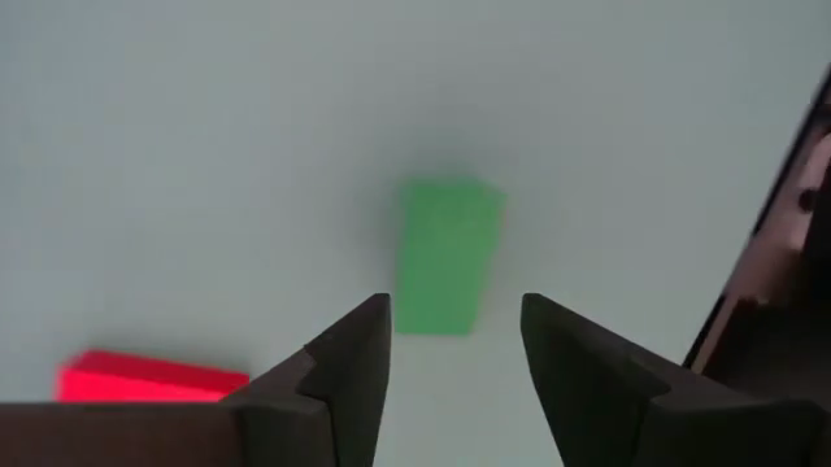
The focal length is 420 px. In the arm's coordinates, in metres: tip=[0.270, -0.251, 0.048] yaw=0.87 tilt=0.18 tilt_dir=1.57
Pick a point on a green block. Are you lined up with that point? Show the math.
Green block: at (451, 206)
Going straight down, the gripper lands at: (429, 260)
Error right in the image ~ 0.008 m
Error up in the image ~ 0.020 m
Image right, in the arm's axes = (cos(yaw), sin(yaw)) = (cos(0.87), sin(0.87)) = (0.645, 0.764)
Image up, in the arm's axes = (-sin(yaw), cos(yaw)) = (-0.764, 0.645)
Move = error right * image right + error up * image up = 0.008 * (0.645, 0.764) + 0.020 * (-0.764, 0.645) = (-0.010, 0.019) m
Target = tip + move = (0.270, -0.251) + (-0.010, 0.019) = (0.260, -0.232) m
Length of the move = sqrt((-0.010)**2 + 0.019**2) = 0.021 m
Lined up (within 0.02 m)? 0.021 >= 0.02, so no
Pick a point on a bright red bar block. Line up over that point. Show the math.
Bright red bar block: at (105, 376)
Going straight down, the gripper lands at: (429, 260)
Error right in the image ~ -0.117 m
Error up in the image ~ -0.038 m
Image right, in the arm's axes = (cos(yaw), sin(yaw)) = (cos(0.87), sin(0.87)) = (0.645, 0.764)
Image up, in the arm's axes = (-sin(yaw), cos(yaw)) = (-0.764, 0.645)
Move = error right * image right + error up * image up = -0.117 * (0.645, 0.764) + (-0.038) * (-0.764, 0.645) = (-0.046, -0.114) m
Target = tip + move = (0.270, -0.251) + (-0.046, -0.114) = (0.224, -0.365) m
Length of the move = sqrt((-0.046)**2 + (-0.114)**2) = 0.123 m
Lined up already (within 0.02 m)? 0.123 >= 0.02, so no
